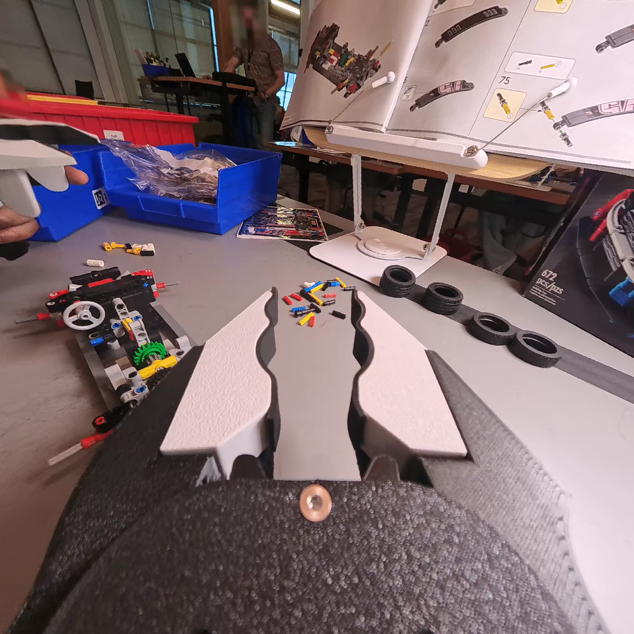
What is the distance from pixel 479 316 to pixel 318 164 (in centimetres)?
210.7

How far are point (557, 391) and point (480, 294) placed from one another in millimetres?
166

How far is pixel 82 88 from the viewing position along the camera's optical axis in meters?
3.336

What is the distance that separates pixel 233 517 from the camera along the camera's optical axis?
4.7 cm

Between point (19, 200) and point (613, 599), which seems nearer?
point (613, 599)

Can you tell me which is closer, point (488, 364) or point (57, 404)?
point (57, 404)

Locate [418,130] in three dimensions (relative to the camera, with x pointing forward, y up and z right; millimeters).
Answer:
(315, 221, 120)

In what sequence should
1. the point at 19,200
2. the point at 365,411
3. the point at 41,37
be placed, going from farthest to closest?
the point at 41,37 → the point at 19,200 → the point at 365,411

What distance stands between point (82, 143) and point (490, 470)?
0.380 m

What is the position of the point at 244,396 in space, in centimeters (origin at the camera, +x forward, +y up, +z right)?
(7.5, -2.2, -2.0)

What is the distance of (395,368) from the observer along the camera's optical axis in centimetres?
8.5

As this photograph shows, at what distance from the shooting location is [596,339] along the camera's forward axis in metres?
0.314

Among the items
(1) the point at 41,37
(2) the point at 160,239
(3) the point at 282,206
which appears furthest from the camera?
(1) the point at 41,37

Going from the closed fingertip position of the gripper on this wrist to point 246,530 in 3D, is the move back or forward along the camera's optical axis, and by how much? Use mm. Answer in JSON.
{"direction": "back", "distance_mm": 107}

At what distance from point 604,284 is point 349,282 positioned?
0.947 feet

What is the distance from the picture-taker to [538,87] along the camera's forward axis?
0.846 feet

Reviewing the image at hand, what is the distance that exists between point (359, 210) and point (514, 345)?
12.94 inches

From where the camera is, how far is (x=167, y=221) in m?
0.462

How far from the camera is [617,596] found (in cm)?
13.4

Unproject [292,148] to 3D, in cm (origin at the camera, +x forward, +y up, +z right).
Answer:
(194.9, 123.5, -18.0)

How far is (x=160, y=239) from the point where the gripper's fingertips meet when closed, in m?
0.386

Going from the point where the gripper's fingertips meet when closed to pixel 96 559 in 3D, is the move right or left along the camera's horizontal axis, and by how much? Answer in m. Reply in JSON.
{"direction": "left", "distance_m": 0.038}

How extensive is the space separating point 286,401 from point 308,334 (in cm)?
8.2

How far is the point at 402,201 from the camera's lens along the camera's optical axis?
1.902m

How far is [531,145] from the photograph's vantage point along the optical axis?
0.865ft

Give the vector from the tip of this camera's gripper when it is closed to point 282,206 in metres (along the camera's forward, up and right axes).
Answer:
(0.479, 0.248, -0.083)

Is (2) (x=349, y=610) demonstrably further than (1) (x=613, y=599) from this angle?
No
